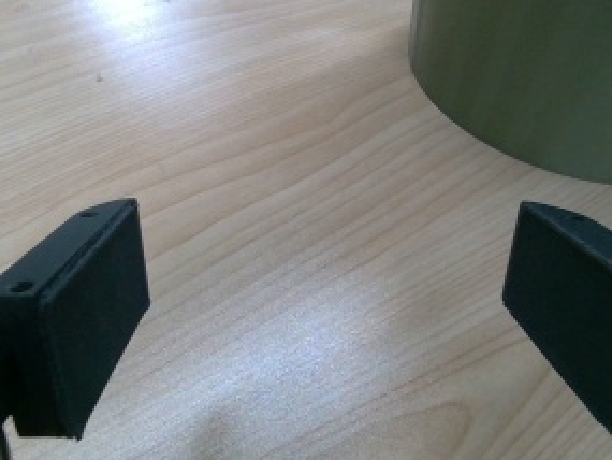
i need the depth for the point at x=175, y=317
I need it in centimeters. 15.2
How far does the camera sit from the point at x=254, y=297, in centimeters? 15.6
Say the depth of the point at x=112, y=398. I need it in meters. 0.136
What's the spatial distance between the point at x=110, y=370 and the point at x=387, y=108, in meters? 0.168
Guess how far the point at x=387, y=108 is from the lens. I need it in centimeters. 21.3
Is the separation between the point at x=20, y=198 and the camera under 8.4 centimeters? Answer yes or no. No
